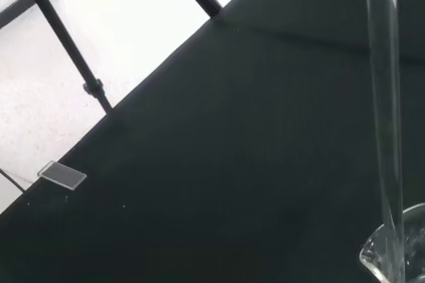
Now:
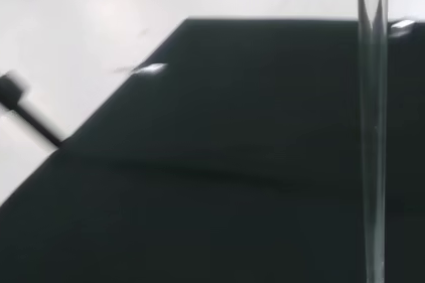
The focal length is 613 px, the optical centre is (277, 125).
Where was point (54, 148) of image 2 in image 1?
[211, 16]
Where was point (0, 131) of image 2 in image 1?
[133, 13]
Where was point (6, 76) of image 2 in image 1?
out of view
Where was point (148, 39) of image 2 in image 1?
out of view
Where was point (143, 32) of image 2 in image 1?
out of view
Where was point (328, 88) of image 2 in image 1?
out of view
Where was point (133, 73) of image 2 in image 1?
out of view
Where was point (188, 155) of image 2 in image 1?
[357, 35]
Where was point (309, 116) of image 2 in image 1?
out of view
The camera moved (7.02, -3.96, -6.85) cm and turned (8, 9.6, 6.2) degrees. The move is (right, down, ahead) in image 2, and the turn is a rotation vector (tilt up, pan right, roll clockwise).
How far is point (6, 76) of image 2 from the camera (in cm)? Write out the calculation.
Match in image 1: out of view, so can't triangulate
Depth by eye ~ 68.2 cm
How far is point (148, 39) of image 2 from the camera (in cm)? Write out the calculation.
Match in image 1: out of view, so can't triangulate
Depth by eye ~ 240.8 cm
